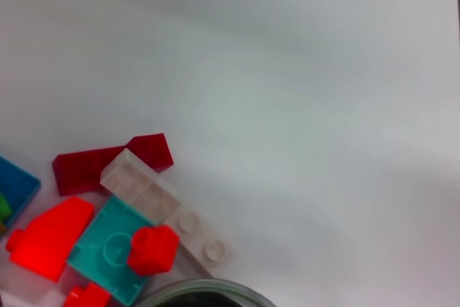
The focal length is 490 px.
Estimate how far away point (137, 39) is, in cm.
24.6
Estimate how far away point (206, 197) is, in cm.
22.4
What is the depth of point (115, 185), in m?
0.201
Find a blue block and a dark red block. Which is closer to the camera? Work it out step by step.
Blue block: pixel (99, 253), depth ≈ 19.5 cm
Dark red block: pixel (150, 148), depth ≈ 21.8 cm
Compare the depths: 19.5 < 21.8
Answer: blue block
